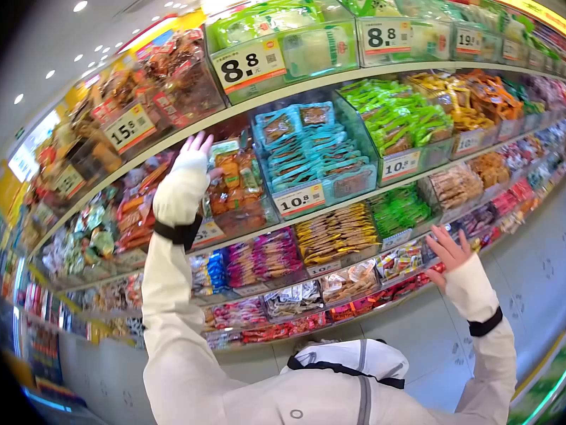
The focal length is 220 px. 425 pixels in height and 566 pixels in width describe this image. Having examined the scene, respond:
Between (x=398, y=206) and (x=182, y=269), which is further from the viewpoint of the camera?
(x=398, y=206)

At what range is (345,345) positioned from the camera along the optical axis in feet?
1.605

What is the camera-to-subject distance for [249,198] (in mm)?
408

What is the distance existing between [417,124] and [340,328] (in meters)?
1.272

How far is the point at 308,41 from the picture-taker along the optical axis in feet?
0.747

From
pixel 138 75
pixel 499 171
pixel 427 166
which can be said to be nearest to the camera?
pixel 138 75

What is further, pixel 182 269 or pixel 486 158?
pixel 486 158

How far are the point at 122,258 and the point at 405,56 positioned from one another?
0.745 metres

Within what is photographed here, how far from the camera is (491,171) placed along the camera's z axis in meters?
0.492

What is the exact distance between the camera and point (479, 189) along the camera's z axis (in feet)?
1.614

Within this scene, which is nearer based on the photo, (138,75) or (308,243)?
(138,75)

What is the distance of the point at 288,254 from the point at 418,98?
51.2 centimetres

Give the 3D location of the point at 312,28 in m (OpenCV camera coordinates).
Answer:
(0.034, -0.247, 0.215)

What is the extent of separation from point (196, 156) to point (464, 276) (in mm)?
465

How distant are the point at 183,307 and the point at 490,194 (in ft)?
3.185

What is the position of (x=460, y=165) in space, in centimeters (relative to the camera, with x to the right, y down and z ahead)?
(60.8, -15.7, 55.7)

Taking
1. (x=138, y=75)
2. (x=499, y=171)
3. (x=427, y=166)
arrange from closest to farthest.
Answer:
(x=138, y=75)
(x=427, y=166)
(x=499, y=171)

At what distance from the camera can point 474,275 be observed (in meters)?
0.220

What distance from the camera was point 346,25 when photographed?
21.2 centimetres

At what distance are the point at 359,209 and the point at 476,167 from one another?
18.25 inches

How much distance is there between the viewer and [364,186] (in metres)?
0.416

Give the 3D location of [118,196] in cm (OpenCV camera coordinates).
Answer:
(-47.8, -4.1, 49.5)

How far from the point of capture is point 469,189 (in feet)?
1.607
